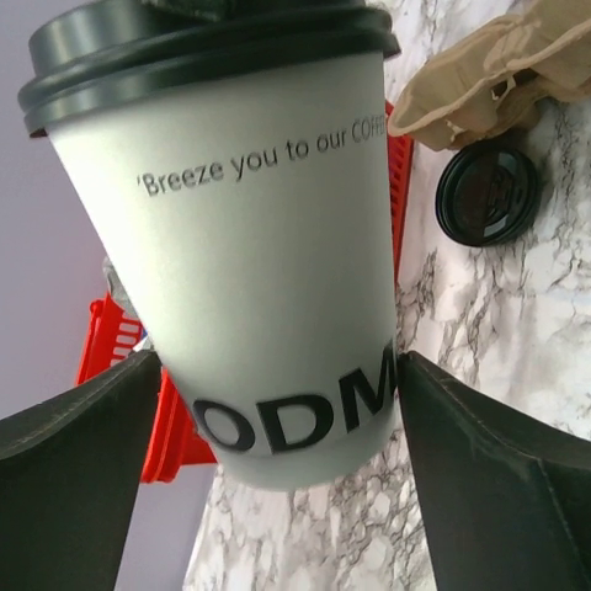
How wide must the gripper open to fit around the black lid at (488,187)?
[A] 58 millimetres
[B] 92 millimetres
B
Which object lies further away from the lens, the black lid at (488,187) or the cup at (219,147)?
[A] the cup
[B] the black lid
B
